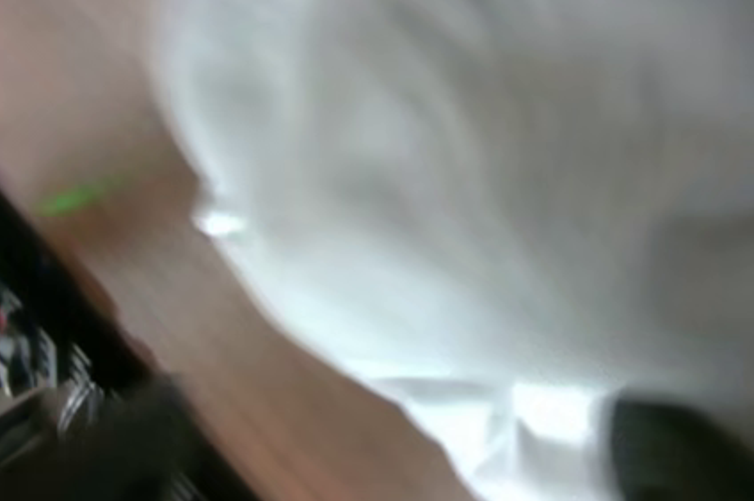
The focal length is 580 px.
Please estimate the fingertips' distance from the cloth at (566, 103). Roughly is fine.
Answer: 72 millimeters
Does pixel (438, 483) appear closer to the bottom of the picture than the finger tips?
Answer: yes
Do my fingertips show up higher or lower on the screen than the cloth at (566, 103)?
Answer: lower
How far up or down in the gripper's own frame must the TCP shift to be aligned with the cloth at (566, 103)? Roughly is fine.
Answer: 37 millimeters up
